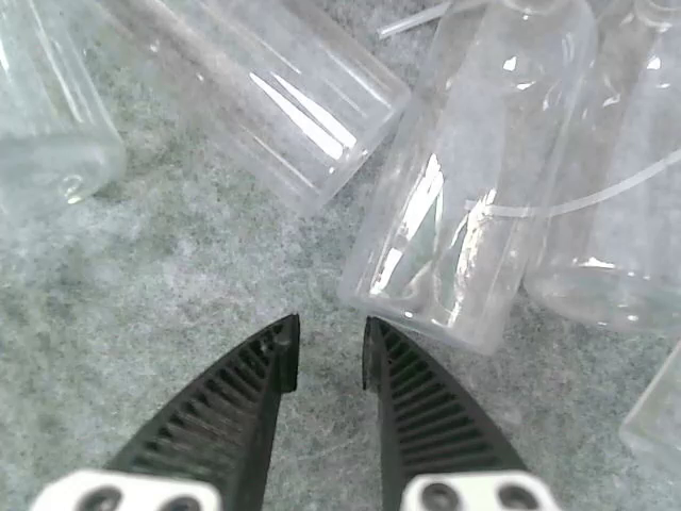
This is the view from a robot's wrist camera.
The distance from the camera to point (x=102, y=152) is 5 in.
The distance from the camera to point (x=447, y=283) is 6 in.
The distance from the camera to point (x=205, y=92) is 6 in.
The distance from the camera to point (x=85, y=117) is 5 in.
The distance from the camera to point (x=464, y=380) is 6 in.
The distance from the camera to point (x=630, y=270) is 6 in.
